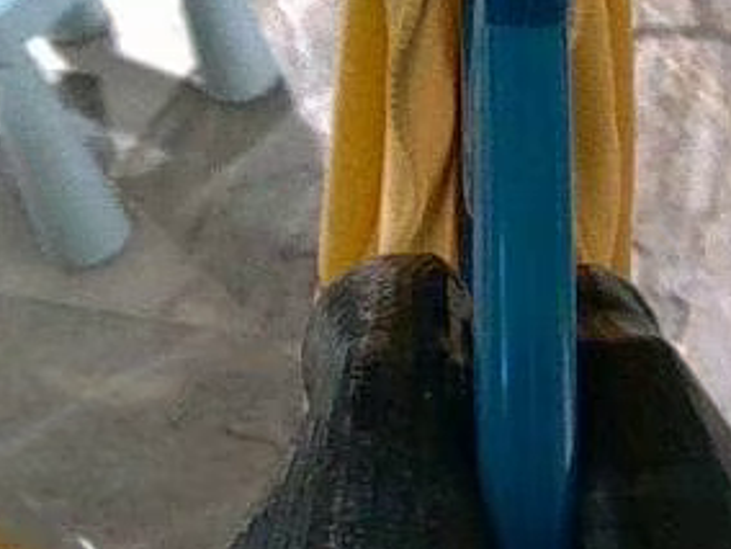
Looking at pixel (431, 238) and pixel (191, 387), what sits nearer the lens is pixel (431, 238).
In this photo, of pixel (546, 367) and pixel (214, 127), the one closer to the camera is pixel (546, 367).
Measured point to point, pixel (619, 217) and pixel (451, 112) are 42 millimeters apart.
